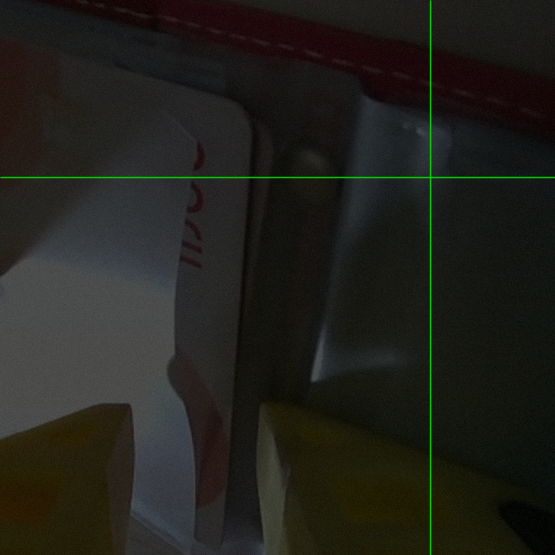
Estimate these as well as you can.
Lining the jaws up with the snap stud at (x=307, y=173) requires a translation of 0.01 m right and 0.04 m up.
